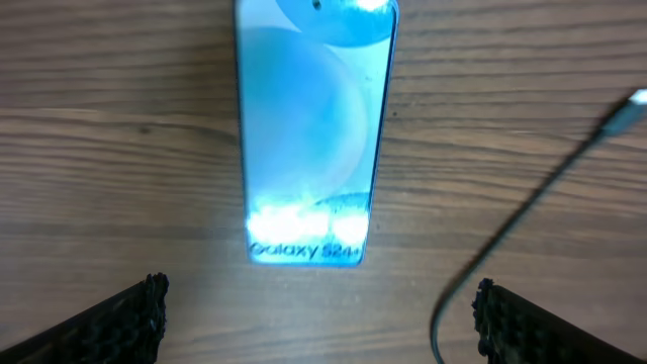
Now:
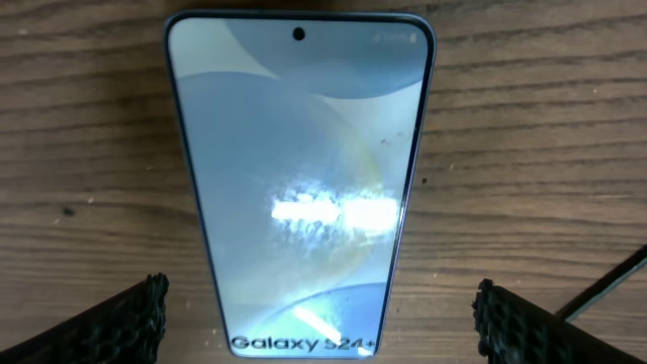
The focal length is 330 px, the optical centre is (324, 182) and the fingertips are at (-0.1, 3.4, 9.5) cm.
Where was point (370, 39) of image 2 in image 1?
[359, 9]
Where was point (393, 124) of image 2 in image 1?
[373, 67]
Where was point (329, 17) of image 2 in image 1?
out of view
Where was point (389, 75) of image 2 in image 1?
[371, 31]
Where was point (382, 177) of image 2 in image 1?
[366, 106]
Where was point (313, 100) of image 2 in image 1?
[323, 49]
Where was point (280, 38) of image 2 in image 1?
[308, 7]
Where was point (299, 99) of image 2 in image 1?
[314, 48]
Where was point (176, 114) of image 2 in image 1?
[233, 60]
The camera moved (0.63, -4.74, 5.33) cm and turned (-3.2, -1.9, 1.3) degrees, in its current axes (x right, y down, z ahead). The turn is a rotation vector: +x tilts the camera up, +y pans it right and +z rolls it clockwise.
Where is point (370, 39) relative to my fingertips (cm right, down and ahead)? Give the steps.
Same point in image 1: (359, 9)
Lens distortion: small
Without the rotation = (359, 9) rotated by (3.2, 1.9, -1.3) degrees = (367, -17)
Shift in y = -17 - 39 = -56 px
Pixels from centre = -17 - 182 = -199 px
Depth = (focal length · move down - pixels from centre · move ahead) / shift = (330 · (-4.74) - (-199) · 5.33) / (-56) = (-1564.2 - (-1060.67)) / (-56) = -503.53 / (-56) = 9.0 cm
Right of the camera = (x - centre x) · depth / focal length = (370 - 324) · 9.0 / 330 = 1.3 cm
Down from the camera = (y - centre y) · depth / focal length = (39 - 182) · 9.0 / 330 = -3.9 cm
From the fingertips = (right, down, depth) - fingertips = (1.3, -3.9, 9.0) - (-0.1, 3.4, 9.5) = (1.4, -7.3, -0.5) cm
Between the fingers? no
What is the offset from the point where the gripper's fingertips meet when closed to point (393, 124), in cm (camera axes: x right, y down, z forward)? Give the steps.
Same point in image 1: (373, 67)
Lens distortion: small
Without the rotation = (373, 67) rotated by (3.2, 1.9, -1.3) degrees = (383, 44)
Shift in y = 44 - 124 = -80 px
Pixels from centre = 44 - 182 = -138 px
Depth = (focal length · move down - pixels from centre · move ahead) / shift = (330 · (-4.74) - (-138) · 5.33) / (-80) = (-1564.2 - (-735.54)) / (-80) = -828.66 / (-80) = 10.4 cm
Right of the camera = (x - centre x) · depth / focal length = (393 - 324) · 10.4 / 330 = 2.2 cm
Down from the camera = (y - centre y) · depth / focal length = (124 - 182) · 10.4 / 330 = -1.8 cm
From the fingertips = (right, down, depth) - fingertips = (2.2, -1.8, 10.4) - (-0.1, 3.4, 9.5) = (2.3, -5.2, 0.9) cm
Between the fingers? no
